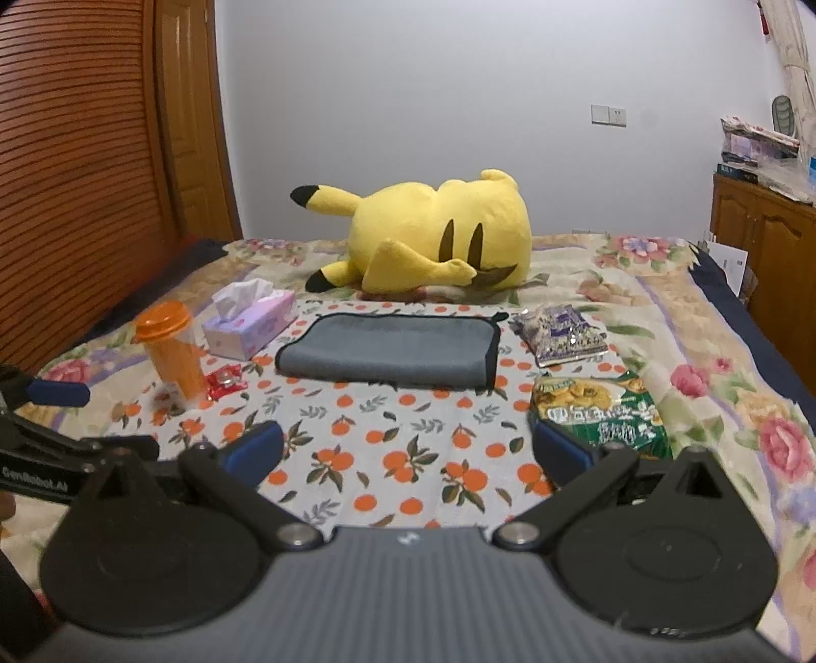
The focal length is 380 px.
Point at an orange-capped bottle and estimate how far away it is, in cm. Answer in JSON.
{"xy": [166, 332], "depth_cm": 39.0}
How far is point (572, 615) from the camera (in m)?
0.04
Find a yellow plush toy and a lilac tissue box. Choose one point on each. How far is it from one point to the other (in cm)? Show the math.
Yellow plush toy: pixel (457, 233), depth ≈ 71.1 cm
Lilac tissue box: pixel (239, 339), depth ≈ 53.5 cm
Difference in the image plane ≈ 40.6 cm
Depth difference = 71.1 - 53.5 = 17.6 cm
Distance = sqrt(difference in the image plane^2 + depth difference^2) = sqrt(40.6^2 + 17.6^2) = 44.3 cm
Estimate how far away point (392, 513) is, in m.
0.31
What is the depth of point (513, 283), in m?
0.75
